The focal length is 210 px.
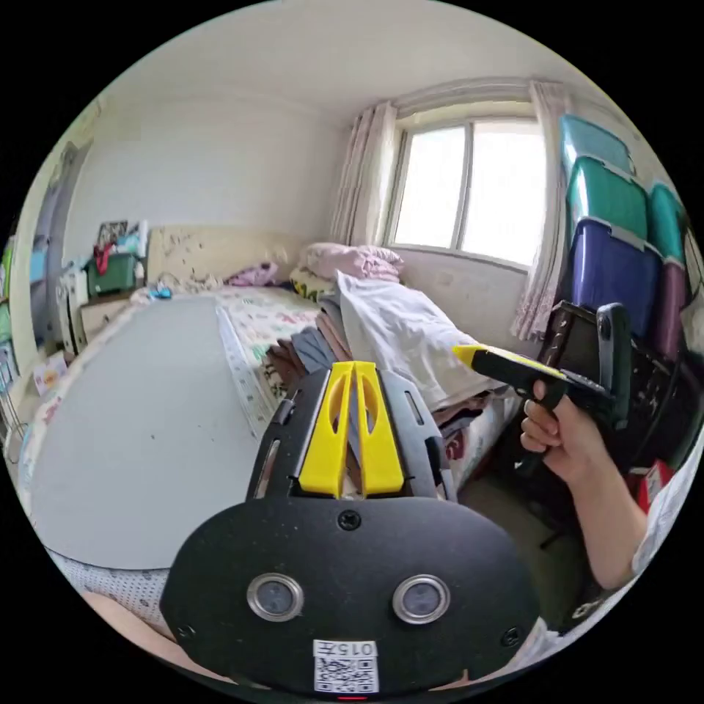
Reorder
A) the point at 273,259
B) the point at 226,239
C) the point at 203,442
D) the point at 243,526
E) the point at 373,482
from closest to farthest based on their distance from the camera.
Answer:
the point at 243,526 → the point at 373,482 → the point at 203,442 → the point at 226,239 → the point at 273,259

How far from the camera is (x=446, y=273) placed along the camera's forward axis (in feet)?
4.993

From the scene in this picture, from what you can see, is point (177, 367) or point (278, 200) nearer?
point (177, 367)

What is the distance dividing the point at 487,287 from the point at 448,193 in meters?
1.073

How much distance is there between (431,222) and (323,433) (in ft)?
7.381

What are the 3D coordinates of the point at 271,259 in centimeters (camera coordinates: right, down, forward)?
(-98.7, -116.5, 214.7)

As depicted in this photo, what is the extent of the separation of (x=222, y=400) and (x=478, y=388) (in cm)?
41.0

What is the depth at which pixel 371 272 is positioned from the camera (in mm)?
1355

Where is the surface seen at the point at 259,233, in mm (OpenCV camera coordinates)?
(-1104, -1439, 1973)

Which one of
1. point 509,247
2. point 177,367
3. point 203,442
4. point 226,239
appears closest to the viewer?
point 203,442

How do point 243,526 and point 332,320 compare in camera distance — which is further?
point 332,320

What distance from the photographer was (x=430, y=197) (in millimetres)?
1621

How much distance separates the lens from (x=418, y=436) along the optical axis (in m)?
0.075

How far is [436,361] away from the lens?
1.038ft

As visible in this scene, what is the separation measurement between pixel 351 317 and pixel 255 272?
1.978m

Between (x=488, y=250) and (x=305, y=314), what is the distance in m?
1.537

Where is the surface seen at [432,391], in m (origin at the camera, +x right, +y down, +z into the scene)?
(0.111, 0.049, 0.283)

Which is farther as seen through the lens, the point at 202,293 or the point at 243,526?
the point at 202,293

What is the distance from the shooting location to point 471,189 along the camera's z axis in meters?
1.291

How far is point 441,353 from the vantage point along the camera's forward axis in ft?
1.052

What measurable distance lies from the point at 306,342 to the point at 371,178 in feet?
7.345

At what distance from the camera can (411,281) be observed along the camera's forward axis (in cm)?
176.7

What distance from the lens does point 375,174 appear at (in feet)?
5.373
